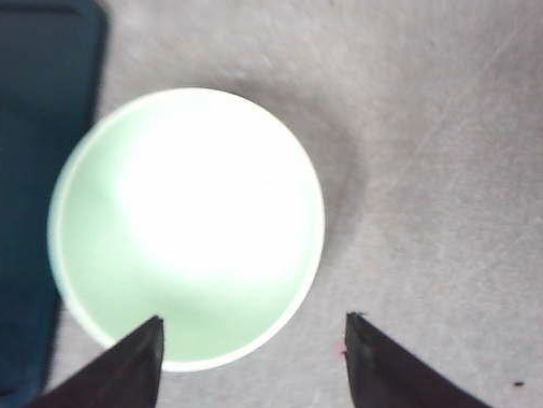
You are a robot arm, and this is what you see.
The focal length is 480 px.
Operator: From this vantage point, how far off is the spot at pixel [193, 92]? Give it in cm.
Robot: 24.3 centimeters.
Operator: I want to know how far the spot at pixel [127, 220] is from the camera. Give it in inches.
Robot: 11.6 inches.
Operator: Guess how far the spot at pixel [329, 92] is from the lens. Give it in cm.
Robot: 28.8 centimeters.
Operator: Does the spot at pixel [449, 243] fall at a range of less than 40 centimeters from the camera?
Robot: Yep.
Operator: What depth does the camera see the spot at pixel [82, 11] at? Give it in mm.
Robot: 306 millimeters.
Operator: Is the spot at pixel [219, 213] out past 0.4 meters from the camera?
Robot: Nope.
